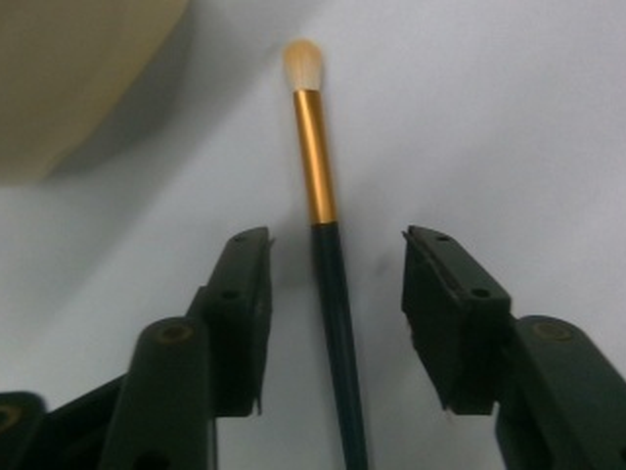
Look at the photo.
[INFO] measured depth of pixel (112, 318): 12 cm.
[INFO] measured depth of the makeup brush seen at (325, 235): 12 cm.
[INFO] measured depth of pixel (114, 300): 12 cm.
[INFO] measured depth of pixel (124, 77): 11 cm.
